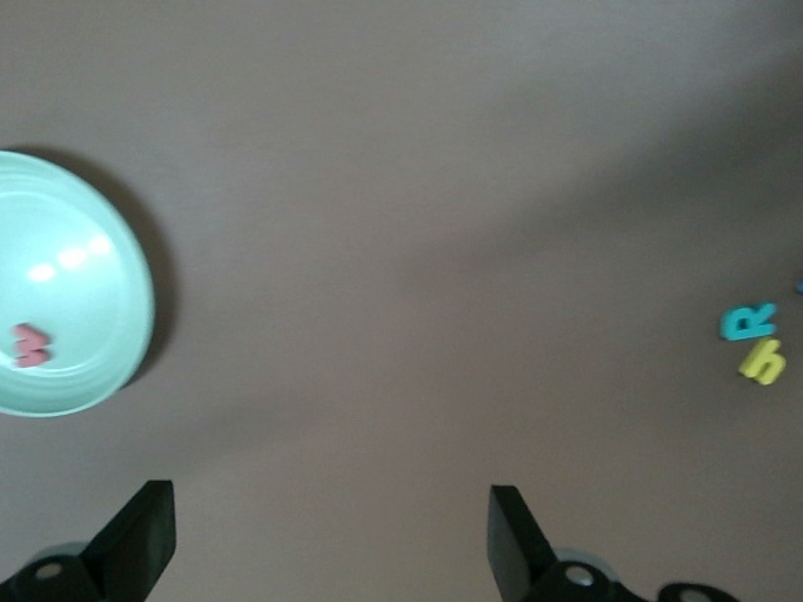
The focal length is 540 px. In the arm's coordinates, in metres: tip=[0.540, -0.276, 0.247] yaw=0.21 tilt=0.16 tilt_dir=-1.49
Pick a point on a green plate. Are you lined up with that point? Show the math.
Green plate: at (18, 234)
Spot straight below the gripper: (359, 308)
Gap right in the image: about -0.252 m
Gap up in the image: about 0.062 m
Image right, in the arm's axes = (cos(yaw), sin(yaw)) = (cos(0.21), sin(0.21)) = (0.978, 0.208)
Image up, in the arm's axes = (-sin(yaw), cos(yaw)) = (-0.208, 0.978)
Move = gap right * image right + gap up * image up = -0.252 * (0.978, 0.208) + 0.062 * (-0.208, 0.978) = (-0.259, 0.008) m
New position = tip + move = (0.540, -0.276) + (-0.259, 0.008) = (0.281, -0.268) m
Distance to move = sqrt((-0.259)^2 + 0.008^2) = 0.259 m
Lined up (within 0.02 m)? 0.259 >= 0.02, so no
